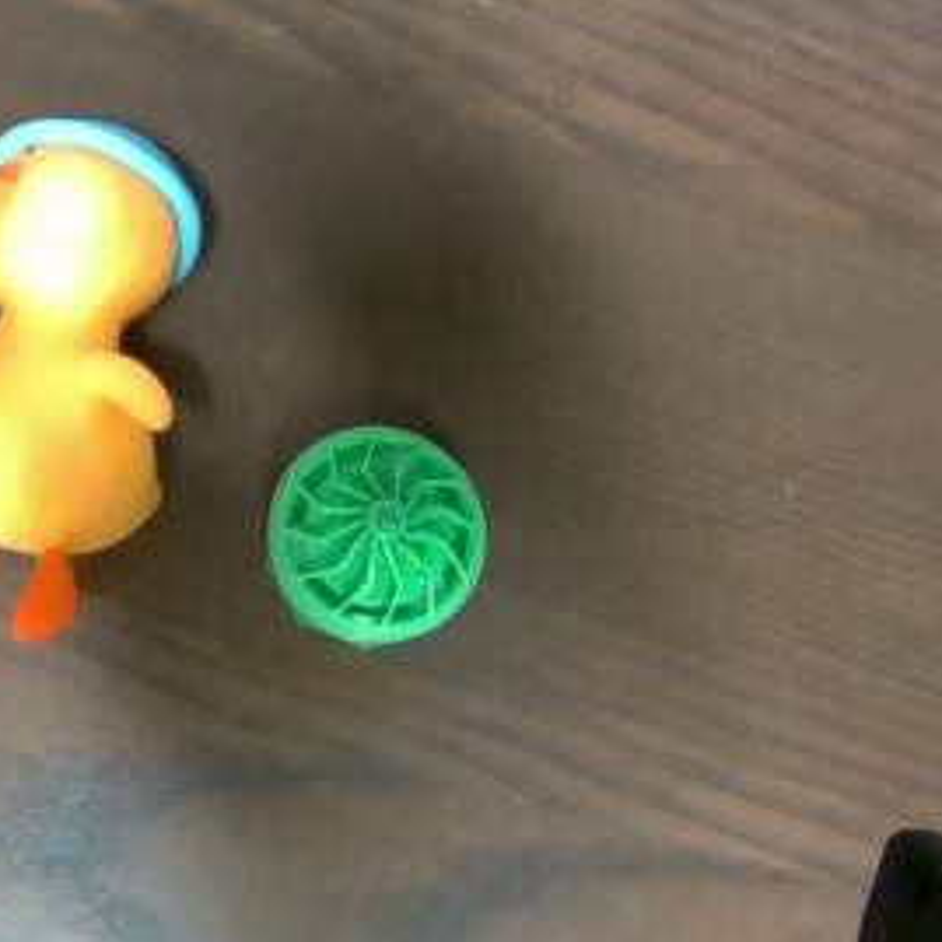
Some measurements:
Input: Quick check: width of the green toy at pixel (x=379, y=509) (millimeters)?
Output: Approx. 51 mm
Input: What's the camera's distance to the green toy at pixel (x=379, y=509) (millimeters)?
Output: Approx. 265 mm
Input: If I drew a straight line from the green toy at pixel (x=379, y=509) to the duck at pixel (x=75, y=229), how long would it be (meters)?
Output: Approx. 0.094 m
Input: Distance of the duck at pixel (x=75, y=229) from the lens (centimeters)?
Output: Approx. 25.5 cm
